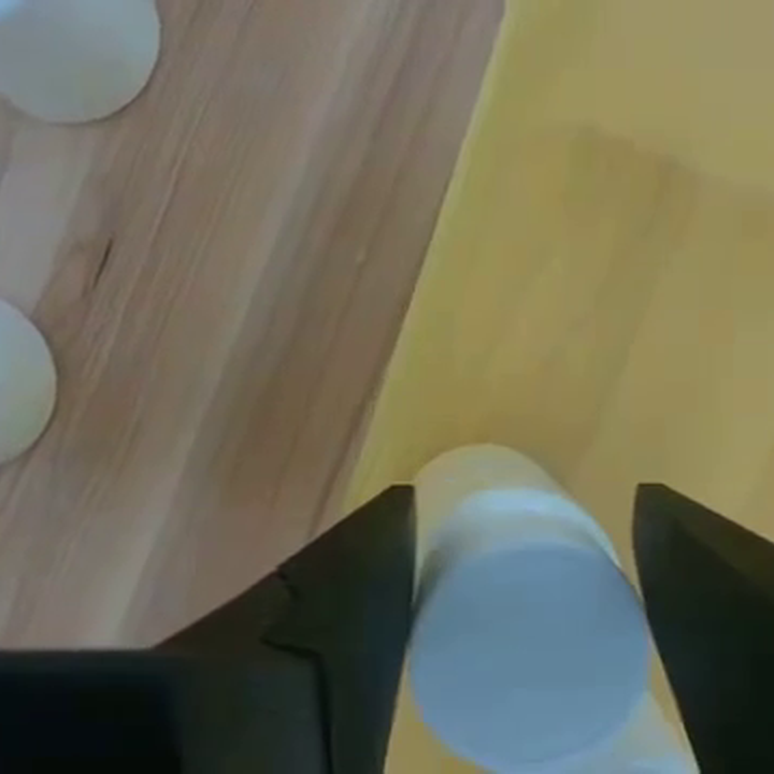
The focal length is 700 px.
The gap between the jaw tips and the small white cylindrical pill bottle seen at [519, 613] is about 2 cm.
